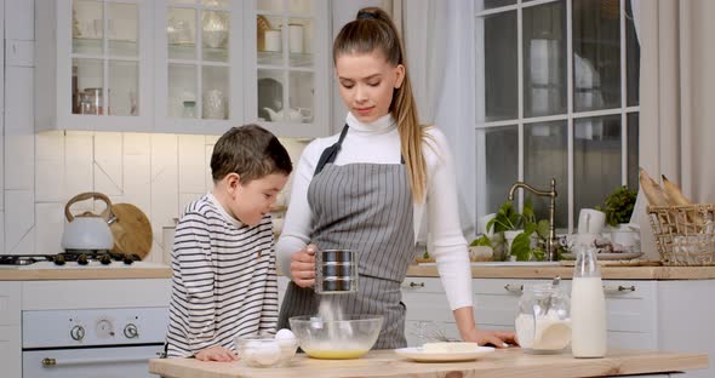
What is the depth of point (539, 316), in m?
2.148
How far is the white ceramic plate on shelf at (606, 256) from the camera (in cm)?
371.3
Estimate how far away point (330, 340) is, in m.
2.045
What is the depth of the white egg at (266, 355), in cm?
191.1
